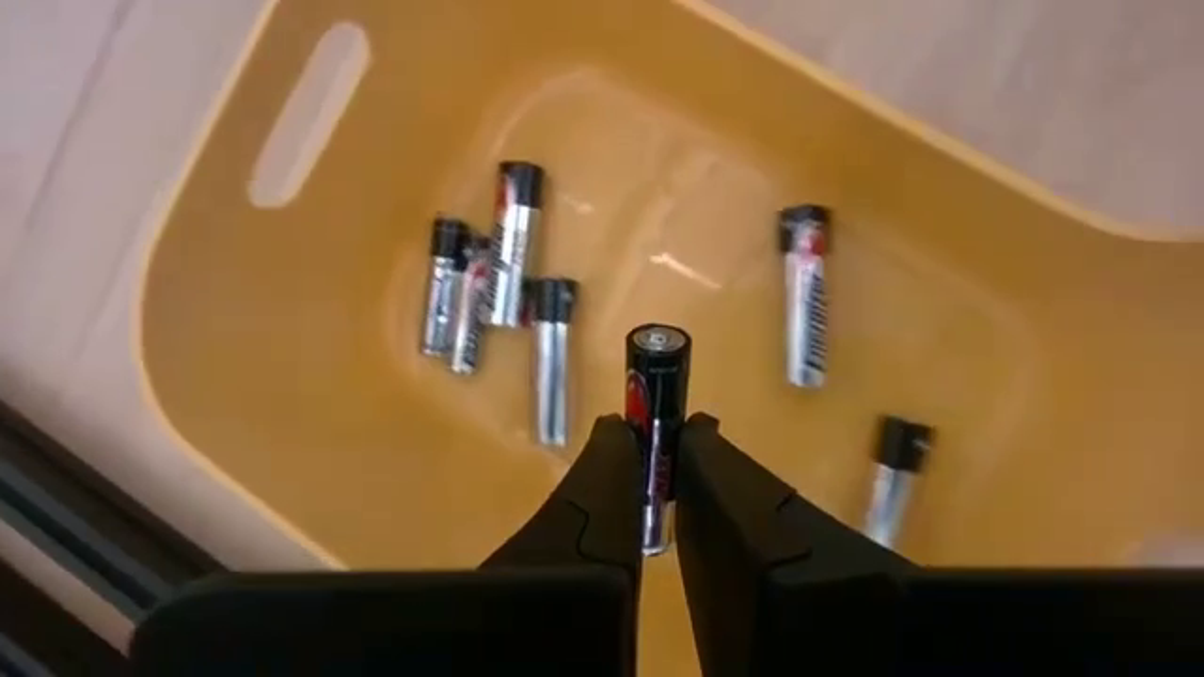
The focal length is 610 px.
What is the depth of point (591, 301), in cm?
19.7
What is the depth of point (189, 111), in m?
0.23
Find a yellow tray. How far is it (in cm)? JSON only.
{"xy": [1018, 318], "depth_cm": 17.3}
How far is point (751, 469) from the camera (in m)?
0.08
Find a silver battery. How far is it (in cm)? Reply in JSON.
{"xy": [800, 219], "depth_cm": 17.5}
